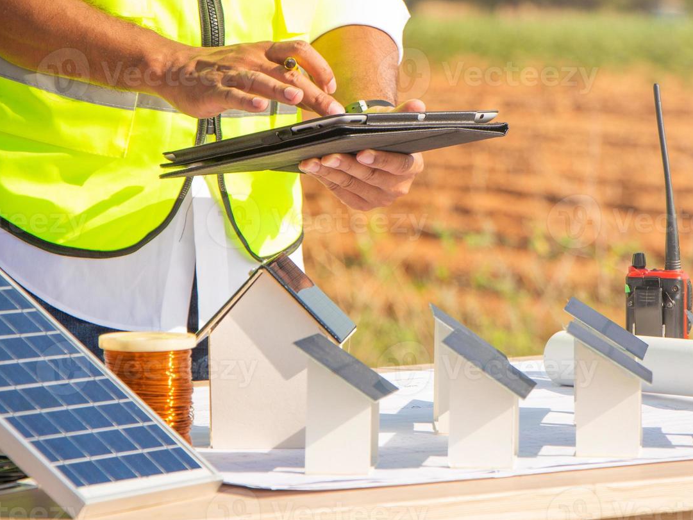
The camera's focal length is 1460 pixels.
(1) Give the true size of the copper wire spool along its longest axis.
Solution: approx. 8.9 centimetres
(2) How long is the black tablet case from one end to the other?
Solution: approx. 25.9 centimetres
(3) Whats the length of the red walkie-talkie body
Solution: approx. 21.4 centimetres
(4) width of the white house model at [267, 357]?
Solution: approx. 8.0 centimetres
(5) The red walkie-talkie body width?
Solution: approx. 5.3 centimetres
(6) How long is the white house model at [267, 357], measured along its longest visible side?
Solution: approx. 13.5 centimetres
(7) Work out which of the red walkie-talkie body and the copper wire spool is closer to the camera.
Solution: the copper wire spool
